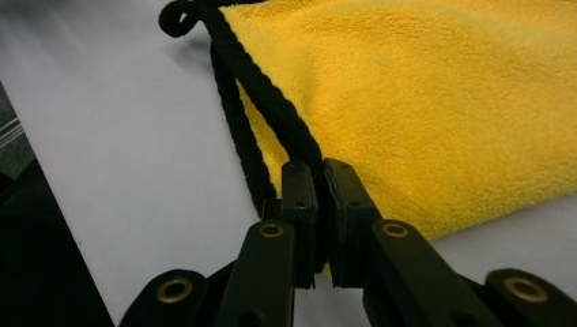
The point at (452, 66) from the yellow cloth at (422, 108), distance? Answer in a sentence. From the point at (452, 66) to the yellow cloth at (422, 108) it is 2.6 cm.
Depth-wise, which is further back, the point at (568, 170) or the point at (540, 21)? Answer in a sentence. Depth comparison of the point at (568, 170) and the point at (540, 21): the farther is the point at (540, 21).
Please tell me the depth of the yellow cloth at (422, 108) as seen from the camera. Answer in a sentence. Measured from the camera, the yellow cloth at (422, 108) is 11.3 cm away.
